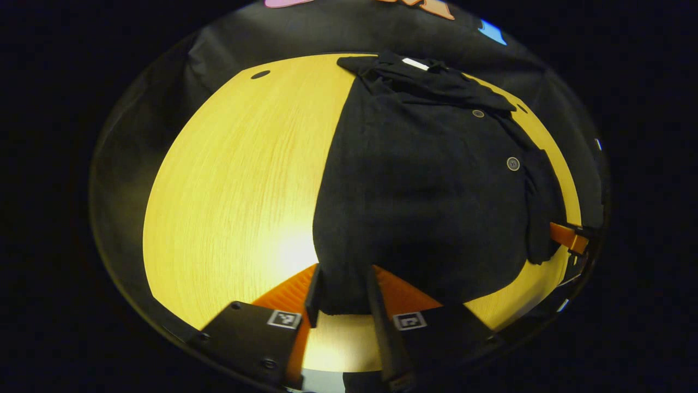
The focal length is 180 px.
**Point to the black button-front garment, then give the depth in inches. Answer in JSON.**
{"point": [431, 190], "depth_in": 5.8}

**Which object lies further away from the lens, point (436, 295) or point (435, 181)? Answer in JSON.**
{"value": "point (435, 181)"}

